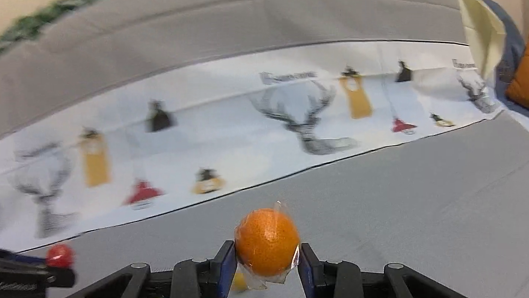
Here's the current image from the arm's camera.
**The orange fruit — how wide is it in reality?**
about 3.1 centimeters

